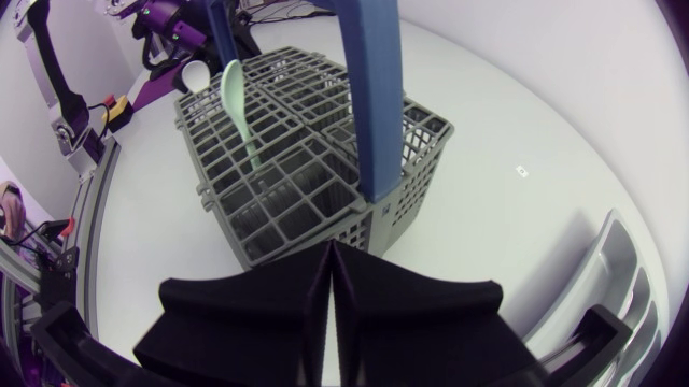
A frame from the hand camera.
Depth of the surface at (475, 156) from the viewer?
282 millimeters
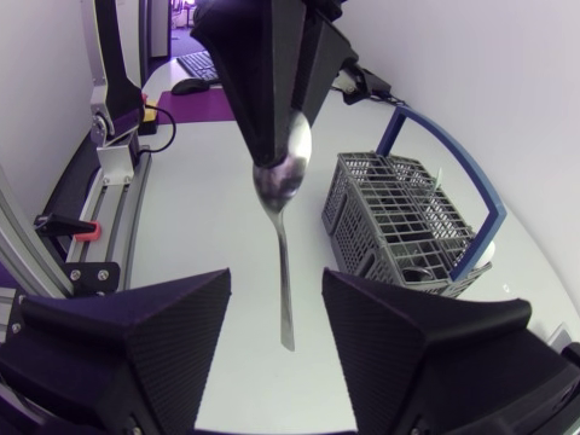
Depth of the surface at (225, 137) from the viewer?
588 millimeters
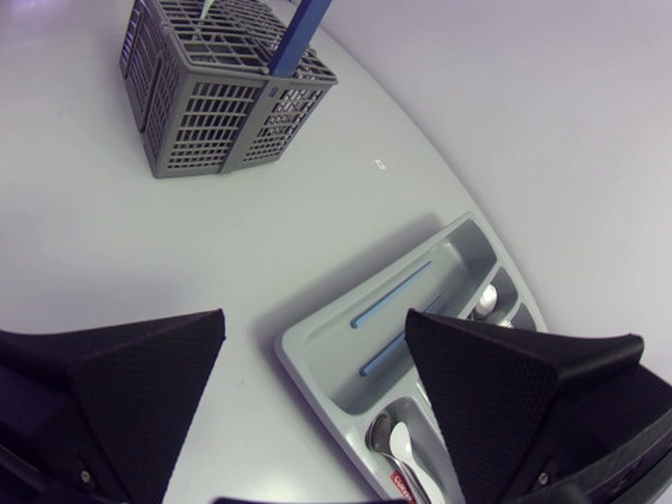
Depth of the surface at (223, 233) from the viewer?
257 millimeters
